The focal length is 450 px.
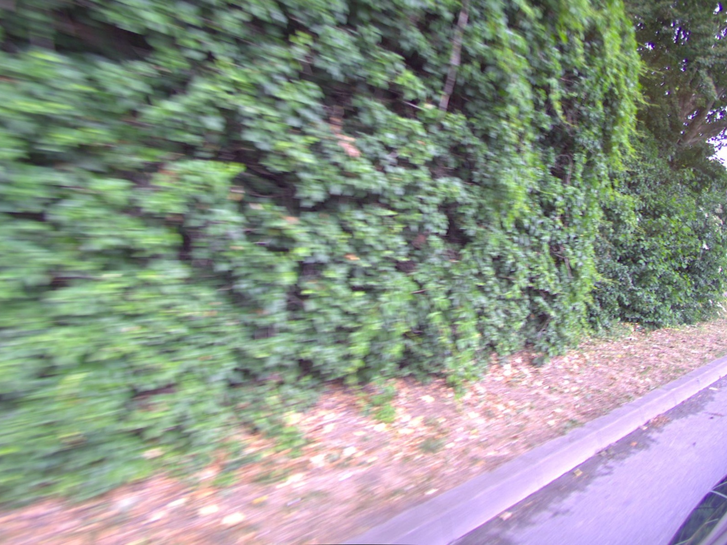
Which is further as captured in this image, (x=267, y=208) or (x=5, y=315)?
(x=267, y=208)

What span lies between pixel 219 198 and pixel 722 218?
11.9 metres

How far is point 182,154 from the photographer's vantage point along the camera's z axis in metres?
2.57

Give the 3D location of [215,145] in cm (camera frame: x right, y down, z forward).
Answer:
(-91, -75, 277)

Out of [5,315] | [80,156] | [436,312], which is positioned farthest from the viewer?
[436,312]

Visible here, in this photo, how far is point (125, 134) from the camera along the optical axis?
2331 millimetres

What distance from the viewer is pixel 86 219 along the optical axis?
2106 mm

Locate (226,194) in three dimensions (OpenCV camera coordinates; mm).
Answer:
(-870, -476, 2849)

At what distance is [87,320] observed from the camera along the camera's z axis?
2194 mm

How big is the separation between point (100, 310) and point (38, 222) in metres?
0.50

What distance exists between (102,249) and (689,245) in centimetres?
1050

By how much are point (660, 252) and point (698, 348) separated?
203cm

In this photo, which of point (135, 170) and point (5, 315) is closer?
point (5, 315)

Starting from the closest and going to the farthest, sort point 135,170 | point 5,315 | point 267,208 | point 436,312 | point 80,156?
1. point 5,315
2. point 80,156
3. point 135,170
4. point 267,208
5. point 436,312

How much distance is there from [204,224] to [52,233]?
27.6 inches

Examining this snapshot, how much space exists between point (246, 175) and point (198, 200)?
0.70m

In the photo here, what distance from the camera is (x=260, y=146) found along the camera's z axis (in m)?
2.58

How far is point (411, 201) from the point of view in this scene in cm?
347

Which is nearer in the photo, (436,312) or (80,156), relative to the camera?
(80,156)

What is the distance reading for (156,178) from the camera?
232cm

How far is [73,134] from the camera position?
6.80 ft

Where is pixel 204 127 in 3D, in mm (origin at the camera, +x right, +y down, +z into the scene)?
(-855, -750, 2413)

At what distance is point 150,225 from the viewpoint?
93.3 inches
